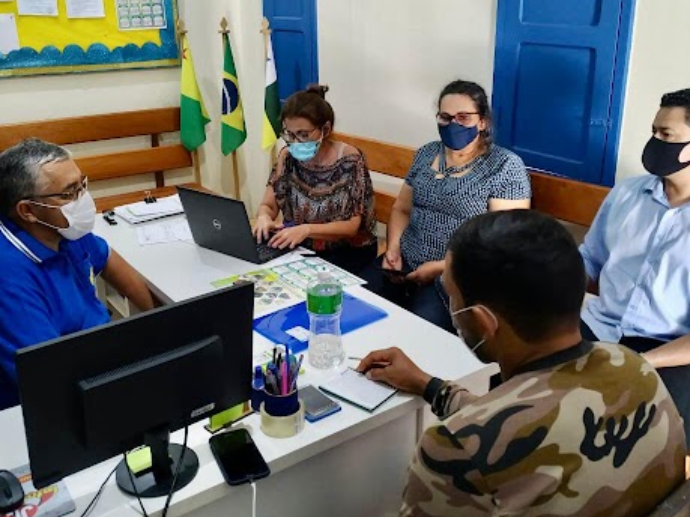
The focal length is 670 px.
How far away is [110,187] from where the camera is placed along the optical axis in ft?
13.7

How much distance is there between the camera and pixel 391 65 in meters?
3.21

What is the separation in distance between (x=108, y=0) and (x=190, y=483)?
346 centimetres

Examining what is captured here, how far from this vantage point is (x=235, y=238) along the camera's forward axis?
2.20 meters

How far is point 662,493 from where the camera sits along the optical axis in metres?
0.97

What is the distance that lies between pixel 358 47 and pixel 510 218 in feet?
8.52

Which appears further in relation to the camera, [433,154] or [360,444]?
[433,154]

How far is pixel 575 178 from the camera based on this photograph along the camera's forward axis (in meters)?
2.49

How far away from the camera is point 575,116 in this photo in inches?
96.0

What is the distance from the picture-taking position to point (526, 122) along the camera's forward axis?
2615 mm

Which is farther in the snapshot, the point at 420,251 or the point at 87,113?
the point at 87,113

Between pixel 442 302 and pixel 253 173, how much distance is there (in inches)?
102

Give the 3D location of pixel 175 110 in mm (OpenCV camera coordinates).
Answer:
(-1101, -960, 4247)

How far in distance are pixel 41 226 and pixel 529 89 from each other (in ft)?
6.01

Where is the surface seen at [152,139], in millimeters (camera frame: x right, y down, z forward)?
(-1253, -778, 4267)

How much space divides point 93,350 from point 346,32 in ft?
9.15

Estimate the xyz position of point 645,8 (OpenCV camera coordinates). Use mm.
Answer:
(970, -810, 2174)

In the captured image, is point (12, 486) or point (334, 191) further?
point (334, 191)

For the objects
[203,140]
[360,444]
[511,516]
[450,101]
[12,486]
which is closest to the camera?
[511,516]

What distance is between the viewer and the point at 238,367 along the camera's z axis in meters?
1.26

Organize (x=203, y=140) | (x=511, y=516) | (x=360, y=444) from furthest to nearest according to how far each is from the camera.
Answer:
(x=203, y=140) > (x=360, y=444) > (x=511, y=516)

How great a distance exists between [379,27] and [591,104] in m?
1.25

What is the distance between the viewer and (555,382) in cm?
94
